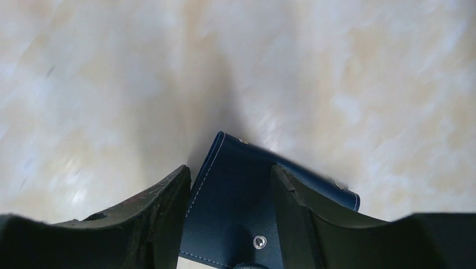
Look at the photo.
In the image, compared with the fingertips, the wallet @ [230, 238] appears lower.
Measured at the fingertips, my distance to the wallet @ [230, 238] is 4.1 cm.
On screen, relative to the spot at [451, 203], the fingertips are higher.
